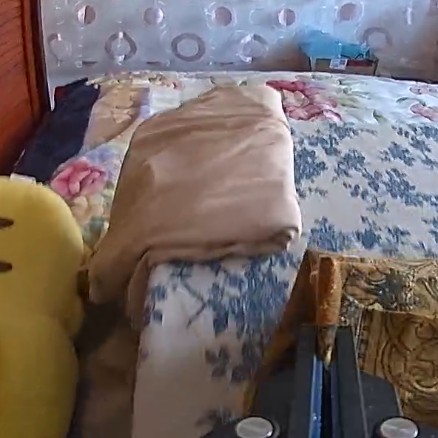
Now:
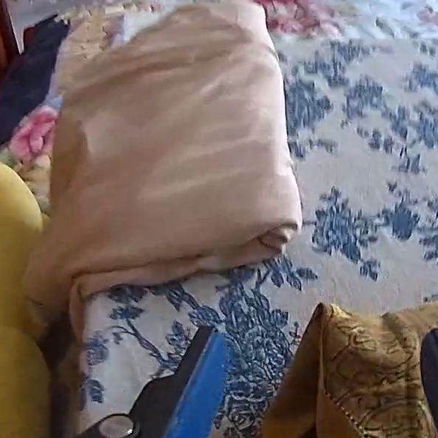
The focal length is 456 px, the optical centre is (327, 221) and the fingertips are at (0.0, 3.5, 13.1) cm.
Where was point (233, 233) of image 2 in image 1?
[257, 231]
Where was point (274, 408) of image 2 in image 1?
[277, 329]
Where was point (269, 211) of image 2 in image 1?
[282, 219]
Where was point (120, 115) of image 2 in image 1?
[176, 157]
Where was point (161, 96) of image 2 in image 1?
[206, 148]
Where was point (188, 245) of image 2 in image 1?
[226, 235]
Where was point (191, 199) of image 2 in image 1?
[229, 209]
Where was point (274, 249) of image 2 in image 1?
[282, 245]
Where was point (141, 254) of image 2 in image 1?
[194, 238]
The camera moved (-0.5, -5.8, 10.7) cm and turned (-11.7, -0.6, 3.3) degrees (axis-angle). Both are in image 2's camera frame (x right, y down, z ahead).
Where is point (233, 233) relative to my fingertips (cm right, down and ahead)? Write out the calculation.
In image 1: (257, 231)
Lens distortion: small
Without the rotation = (257, 231) rotated by (11.7, 0.6, -3.3) degrees = (259, 141)
Shift in y = 141 - 233 = -92 px
Pixels from centre = 141 - 221 = -80 px
Depth = (focal length × move down - pixels from centre × move ahead) / shift = (456 × (-5.8) - (-80) × 10.7) / (-92) = (-2644.8 - (-856)) / (-92) = -1788.8 / (-92) = 19.4 cm
Right of the camera = (x - centre x) × depth / focal length = (233 - 327) × 19.4 / 456 = -4.0 cm
Down from the camera = (y - centre y) × depth / focal length = (233 - 221) × 19.4 / 456 = 0.5 cm
Offset = (right, down, depth) - fingertips = (-4.0, 0.5, 19.4) - (0.0, 3.5, 13.1) = (-4.0, -3.0, 6.3) cm
Would closing now pinch that exact spot? no
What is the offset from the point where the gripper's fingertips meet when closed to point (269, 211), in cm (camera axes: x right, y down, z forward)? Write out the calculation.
In image 1: (282, 219)
Lens distortion: small
Without the rotation = (282, 219) rotated by (11.7, 0.6, -3.3) degrees = (283, 127)
Shift in y = 127 - 211 = -84 px
Pixels from centre = 127 - 221 = -94 px
Depth = (focal length × move down - pixels from centre × move ahead) / shift = (456 × (-5.8) - (-94) × 10.7) / (-84) = (-2644.8 - (-1005.8)) / (-84) = -1639 / (-84) = 19.5 cm
Right of the camera = (x - centre x) × depth / focal length = (269 - 327) × 19.5 / 456 = -2.5 cm
Down from the camera = (y - centre y) × depth / focal length = (211 - 221) × 19.5 / 456 = -0.4 cm
Offset = (right, down, depth) - fingertips = (-2.5, -0.4, 19.5) - (0.0, 3.5, 13.1) = (-2.5, -3.9, 6.4) cm
Would closing now pinch that exact spot? no
